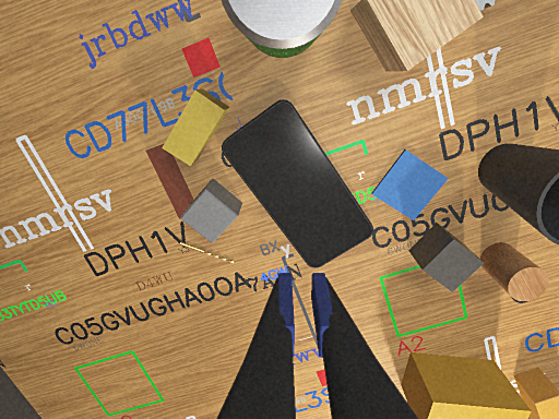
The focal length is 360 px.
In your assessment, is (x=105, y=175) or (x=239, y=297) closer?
(x=105, y=175)

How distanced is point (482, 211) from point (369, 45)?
0.19 metres

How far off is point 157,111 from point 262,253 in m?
0.17

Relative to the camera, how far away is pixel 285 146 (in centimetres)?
32.3

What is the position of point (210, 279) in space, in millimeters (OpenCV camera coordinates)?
(-73, 74, 382)

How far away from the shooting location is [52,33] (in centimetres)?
30.1

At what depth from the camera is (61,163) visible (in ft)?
1.11

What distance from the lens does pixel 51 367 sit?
1.397 feet

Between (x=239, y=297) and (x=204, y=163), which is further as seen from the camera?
(x=239, y=297)

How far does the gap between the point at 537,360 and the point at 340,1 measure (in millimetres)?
448

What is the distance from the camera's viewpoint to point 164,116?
0.32 m

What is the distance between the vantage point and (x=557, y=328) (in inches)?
15.68

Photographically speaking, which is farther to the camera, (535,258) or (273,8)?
(535,258)

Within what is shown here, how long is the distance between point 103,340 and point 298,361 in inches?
8.85

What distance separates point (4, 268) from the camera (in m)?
0.38

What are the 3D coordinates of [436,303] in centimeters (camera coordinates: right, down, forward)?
(16.9, 10.2, 38.9)

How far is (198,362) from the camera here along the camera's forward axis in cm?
42.1

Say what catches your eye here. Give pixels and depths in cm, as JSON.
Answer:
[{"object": "cube", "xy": [212, 211], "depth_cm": 31.5}, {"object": "tile", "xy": [409, 184], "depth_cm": 33.9}, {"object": "cup", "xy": [525, 183], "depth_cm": 26.0}, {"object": "phone", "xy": [297, 184], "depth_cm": 33.5}, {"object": "block", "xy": [195, 127], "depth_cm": 29.7}]
